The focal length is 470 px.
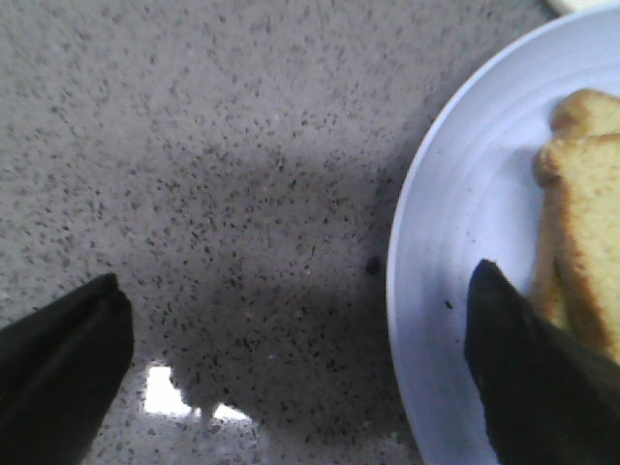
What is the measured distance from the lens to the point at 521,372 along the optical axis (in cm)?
8.2

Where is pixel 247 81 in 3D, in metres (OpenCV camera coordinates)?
(-0.026, -0.054, 0.198)

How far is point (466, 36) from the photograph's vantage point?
0.663 ft

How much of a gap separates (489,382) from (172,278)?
0.12 meters

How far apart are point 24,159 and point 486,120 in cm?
18.0

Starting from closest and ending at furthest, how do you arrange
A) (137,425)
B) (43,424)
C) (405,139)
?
(43,424) < (137,425) < (405,139)

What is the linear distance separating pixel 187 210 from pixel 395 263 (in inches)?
3.36

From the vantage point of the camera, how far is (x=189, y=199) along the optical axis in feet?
0.61

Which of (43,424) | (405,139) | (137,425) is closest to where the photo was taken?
(43,424)

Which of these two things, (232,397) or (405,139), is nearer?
(232,397)

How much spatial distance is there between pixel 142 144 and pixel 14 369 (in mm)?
140

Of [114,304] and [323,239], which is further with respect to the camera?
[323,239]

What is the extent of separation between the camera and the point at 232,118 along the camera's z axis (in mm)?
195

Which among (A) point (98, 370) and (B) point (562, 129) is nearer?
(A) point (98, 370)

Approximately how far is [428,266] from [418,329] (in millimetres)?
24

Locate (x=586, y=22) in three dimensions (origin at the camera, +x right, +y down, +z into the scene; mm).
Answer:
(98, -67, 170)

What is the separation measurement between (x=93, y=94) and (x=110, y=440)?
5.25 inches

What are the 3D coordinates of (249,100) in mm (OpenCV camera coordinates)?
(-25, -46, 196)

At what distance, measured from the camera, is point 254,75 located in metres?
0.20

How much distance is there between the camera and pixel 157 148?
7.55 inches

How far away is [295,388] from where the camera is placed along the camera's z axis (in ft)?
0.57

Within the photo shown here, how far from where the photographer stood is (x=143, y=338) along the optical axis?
17.6 cm

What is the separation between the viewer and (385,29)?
0.20 m
